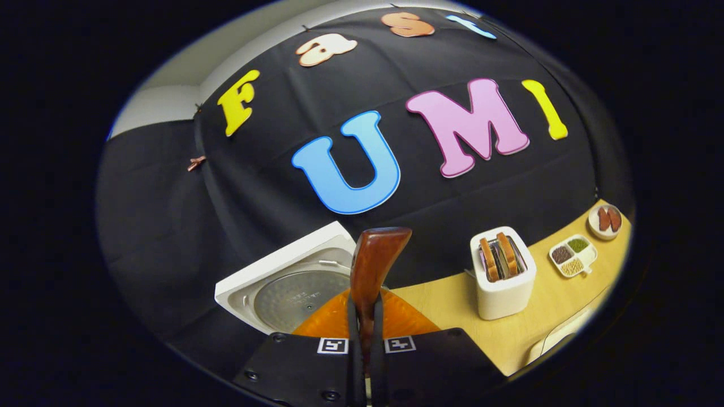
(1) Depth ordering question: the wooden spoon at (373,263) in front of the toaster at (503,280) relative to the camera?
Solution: yes
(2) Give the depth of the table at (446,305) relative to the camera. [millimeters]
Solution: 405
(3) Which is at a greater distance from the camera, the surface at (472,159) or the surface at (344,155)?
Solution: surface at (344,155)
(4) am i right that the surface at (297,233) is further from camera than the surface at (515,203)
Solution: yes
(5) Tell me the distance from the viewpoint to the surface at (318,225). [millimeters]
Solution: 635
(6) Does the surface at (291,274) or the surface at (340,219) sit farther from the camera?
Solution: surface at (340,219)
